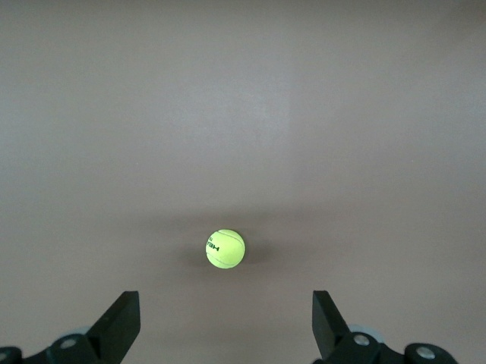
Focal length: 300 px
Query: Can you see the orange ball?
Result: no
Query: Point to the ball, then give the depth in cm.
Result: (226, 249), 47.3 cm
